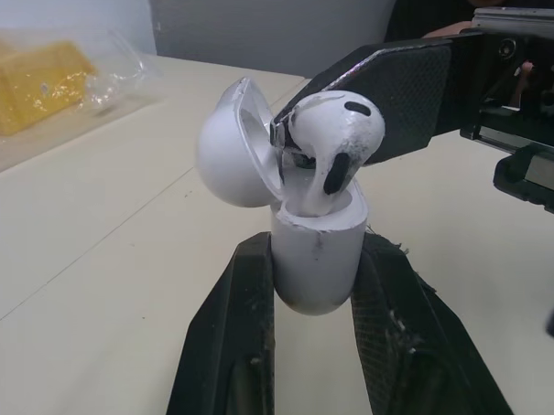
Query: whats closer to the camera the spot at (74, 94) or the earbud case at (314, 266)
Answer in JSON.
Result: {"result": "earbud case at (314, 266)"}
